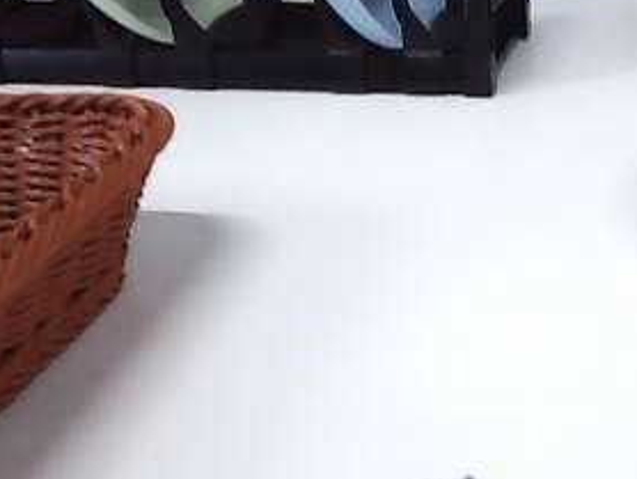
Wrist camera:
Input: The spot at x=273, y=241 vs the spot at x=138, y=397, which is nearer the lens?
Output: the spot at x=138, y=397
Input: Less than 200 mm between the lens and the spot at x=628, y=365? Reply YES or NO.
Output: NO
Input: At what distance from the camera does the spot at x=541, y=459 appear?
Output: 304 mm
Input: At what distance from the camera does the spot at x=134, y=269 appear?
Output: 448 mm
Input: Need depth of the spot at x=53, y=124 from the camera.
Output: 439 mm
